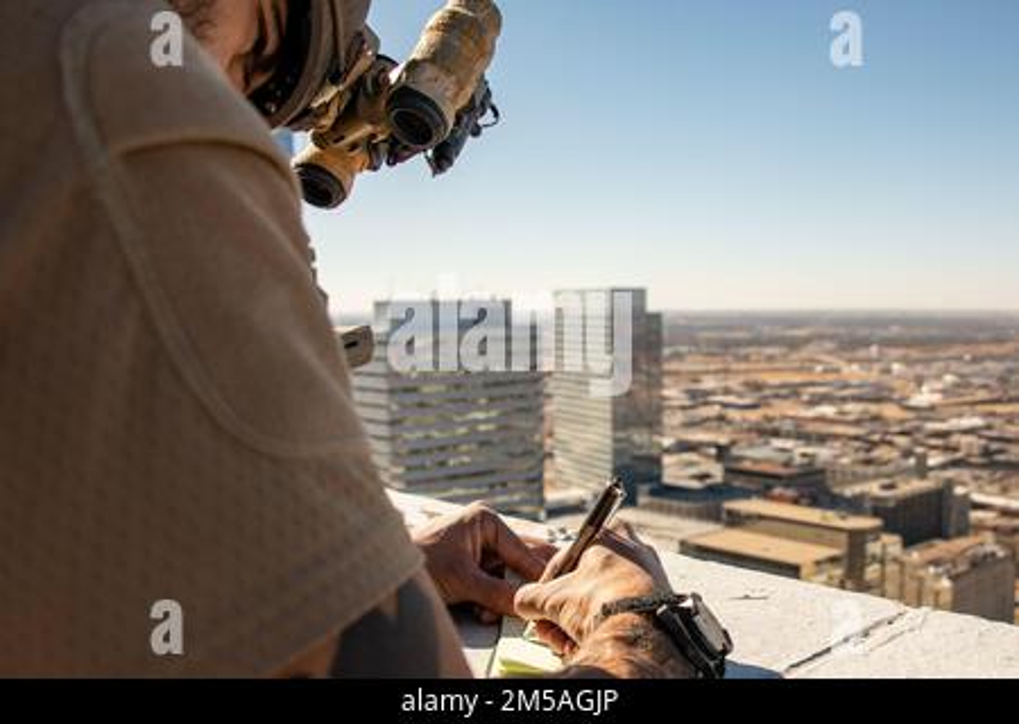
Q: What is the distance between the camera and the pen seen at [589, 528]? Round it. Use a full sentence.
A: Along the camera's viewing axis, the pen seen at [589, 528] is 42 inches out.
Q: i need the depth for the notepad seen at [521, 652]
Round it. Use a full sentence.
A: The picture puts the notepad seen at [521, 652] at a depth of 43 inches.
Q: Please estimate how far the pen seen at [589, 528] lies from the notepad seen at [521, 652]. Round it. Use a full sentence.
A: The Euclidean distance from the pen seen at [589, 528] to the notepad seen at [521, 652] measures 4 inches.
